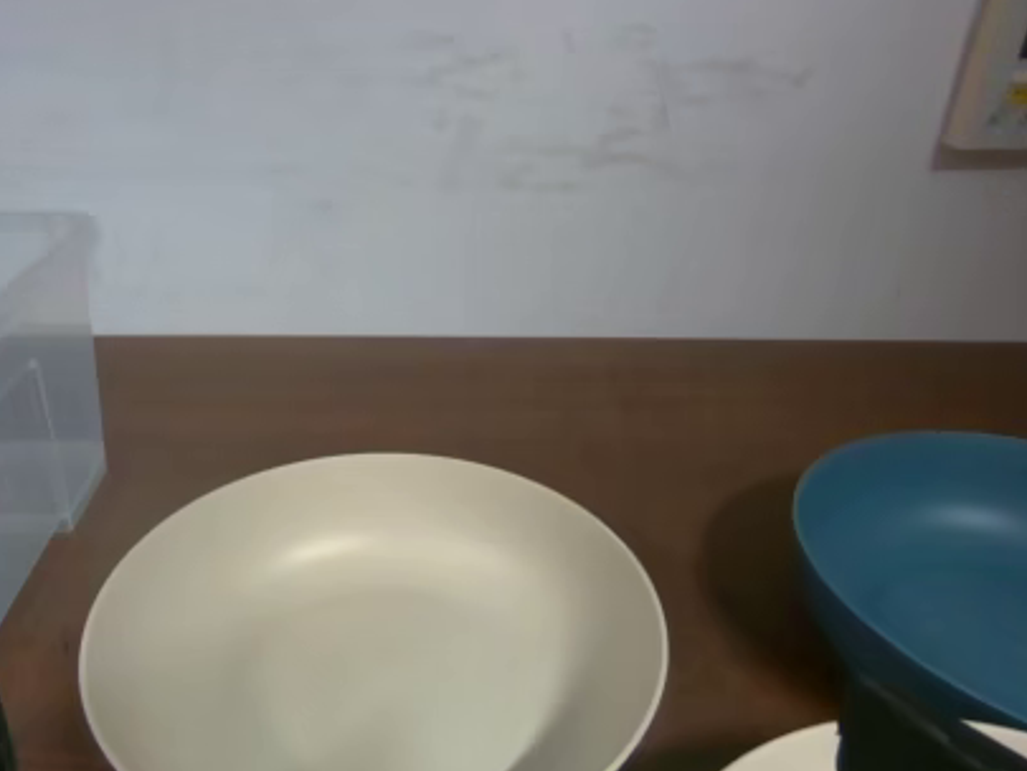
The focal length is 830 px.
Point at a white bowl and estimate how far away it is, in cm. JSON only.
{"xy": [376, 635], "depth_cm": 34.8}
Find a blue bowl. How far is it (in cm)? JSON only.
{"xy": [1013, 556], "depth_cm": 38.5}
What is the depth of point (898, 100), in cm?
53.3
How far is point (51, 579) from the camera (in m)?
0.382
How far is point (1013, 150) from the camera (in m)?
0.543
